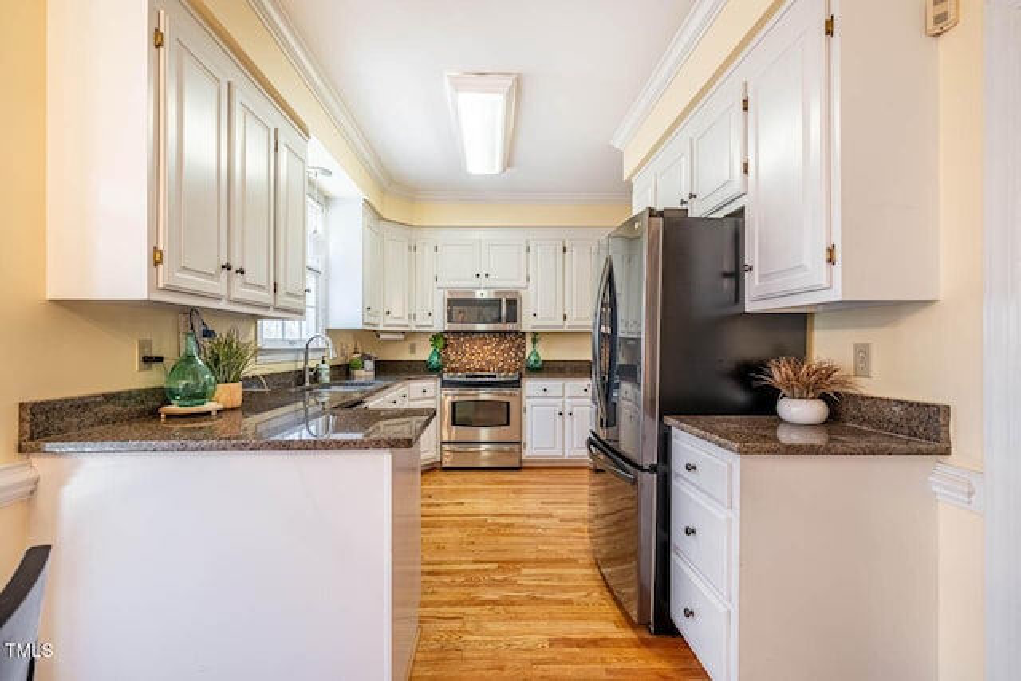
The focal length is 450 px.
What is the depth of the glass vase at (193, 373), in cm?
165.9
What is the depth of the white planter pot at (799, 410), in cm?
158.3
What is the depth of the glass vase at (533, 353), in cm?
468.8
